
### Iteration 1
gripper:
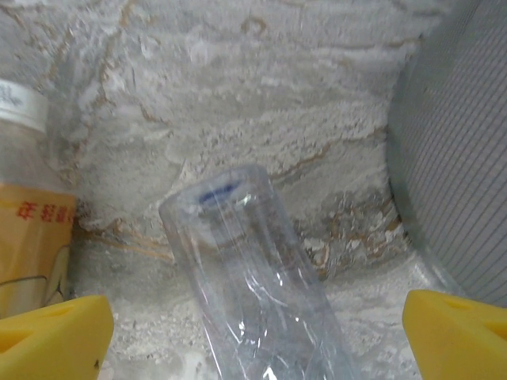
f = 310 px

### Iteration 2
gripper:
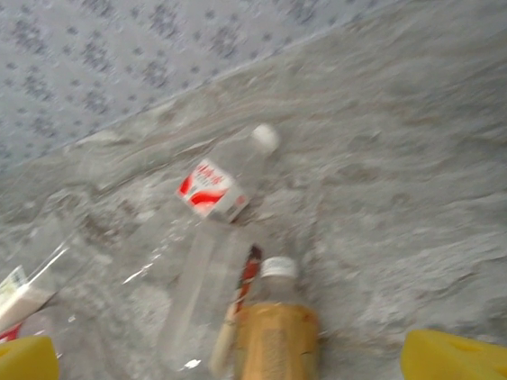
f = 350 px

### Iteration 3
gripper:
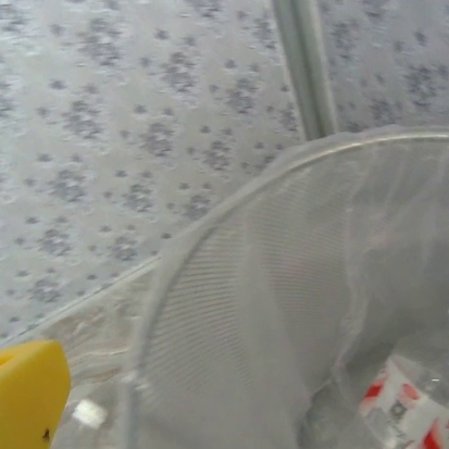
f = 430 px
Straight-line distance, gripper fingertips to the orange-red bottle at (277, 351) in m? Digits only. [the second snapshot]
0.177
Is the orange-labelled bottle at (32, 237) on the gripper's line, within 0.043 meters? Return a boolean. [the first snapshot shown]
False
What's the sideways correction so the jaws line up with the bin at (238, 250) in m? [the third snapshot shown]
left by 0.020
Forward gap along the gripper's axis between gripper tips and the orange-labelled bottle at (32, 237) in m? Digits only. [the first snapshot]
0.029
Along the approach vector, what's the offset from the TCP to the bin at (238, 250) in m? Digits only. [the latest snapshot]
0.142
